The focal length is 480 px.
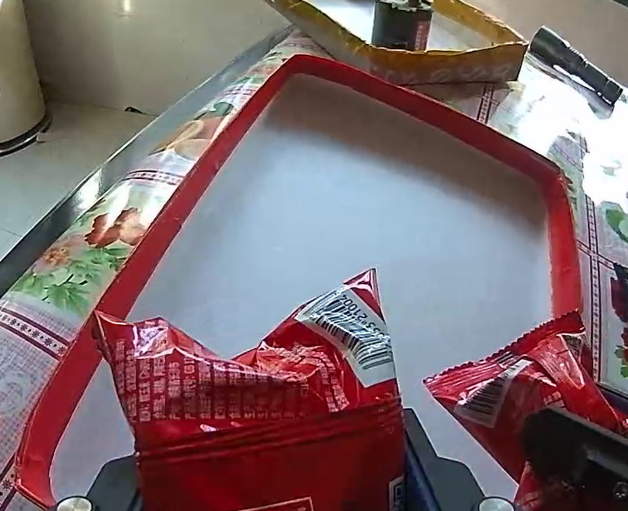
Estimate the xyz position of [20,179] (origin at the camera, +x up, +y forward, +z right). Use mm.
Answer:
(302, 1502, -1074)

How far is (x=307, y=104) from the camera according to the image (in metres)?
0.29

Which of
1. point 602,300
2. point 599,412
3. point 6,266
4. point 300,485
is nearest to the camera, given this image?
point 300,485

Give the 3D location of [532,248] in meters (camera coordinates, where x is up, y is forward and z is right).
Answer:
(0.006, 0.269, 0.134)

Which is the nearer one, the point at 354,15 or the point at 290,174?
the point at 290,174

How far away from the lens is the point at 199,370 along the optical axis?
3.43 inches

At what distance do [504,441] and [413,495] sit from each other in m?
0.07

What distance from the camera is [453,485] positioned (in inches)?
3.24

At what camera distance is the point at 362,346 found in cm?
10.2

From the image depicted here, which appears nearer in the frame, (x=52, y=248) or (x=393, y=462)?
(x=393, y=462)

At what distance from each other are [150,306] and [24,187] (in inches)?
64.21

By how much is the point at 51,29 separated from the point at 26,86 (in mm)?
269

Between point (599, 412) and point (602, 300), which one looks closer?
point (599, 412)

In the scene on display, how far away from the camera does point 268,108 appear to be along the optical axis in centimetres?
27.7

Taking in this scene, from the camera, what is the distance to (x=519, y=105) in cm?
41.3

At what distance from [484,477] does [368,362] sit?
0.411 feet

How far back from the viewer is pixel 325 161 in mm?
273

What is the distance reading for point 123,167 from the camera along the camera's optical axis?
1.061 ft

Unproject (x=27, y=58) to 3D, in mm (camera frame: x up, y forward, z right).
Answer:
(798, 1499, -1097)

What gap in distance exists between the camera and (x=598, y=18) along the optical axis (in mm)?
1026

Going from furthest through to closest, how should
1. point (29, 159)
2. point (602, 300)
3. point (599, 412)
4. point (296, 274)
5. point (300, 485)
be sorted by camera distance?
1. point (29, 159)
2. point (602, 300)
3. point (296, 274)
4. point (599, 412)
5. point (300, 485)

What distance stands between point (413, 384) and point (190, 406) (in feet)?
0.46

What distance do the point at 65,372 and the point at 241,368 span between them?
10.1 centimetres
